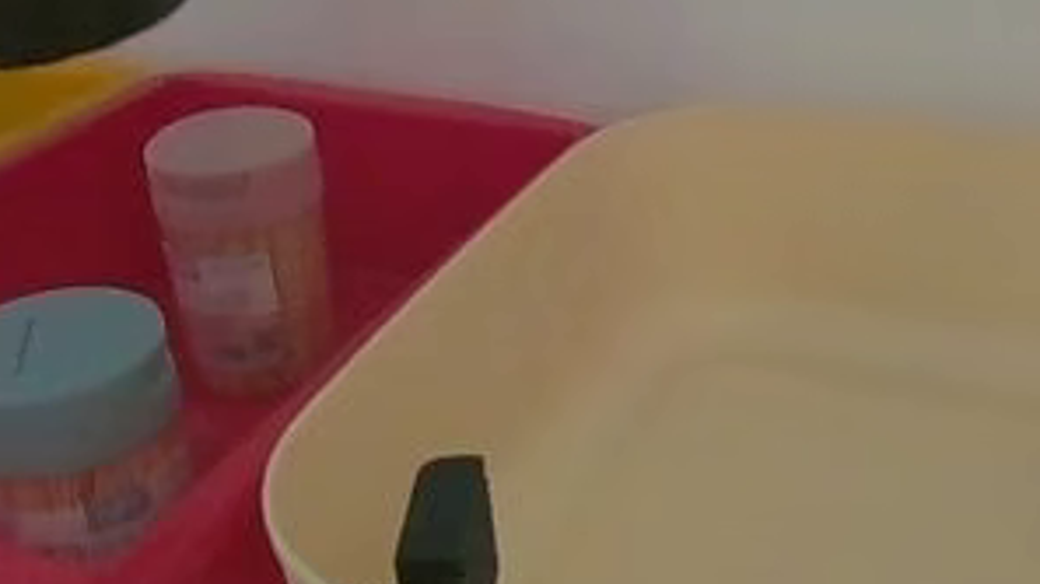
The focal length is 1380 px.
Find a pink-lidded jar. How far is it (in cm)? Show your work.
Location: (232, 169)
Endpoints: (168, 265), (323, 235)
Span in the image = √((323 − 168)² + (265 − 235)²) = 158 px
Physical span ≈ 4.6 cm
Distance from the camera = focal length × physical span ÷ span in the image = 1380 × 4.6 ÷ 158 = 40.2 cm
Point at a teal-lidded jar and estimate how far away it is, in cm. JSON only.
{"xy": [61, 386], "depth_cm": 30.1}
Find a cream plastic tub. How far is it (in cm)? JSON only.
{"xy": [775, 361], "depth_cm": 46.4}
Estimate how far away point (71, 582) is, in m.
0.265
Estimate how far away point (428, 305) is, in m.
0.350
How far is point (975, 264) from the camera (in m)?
0.459
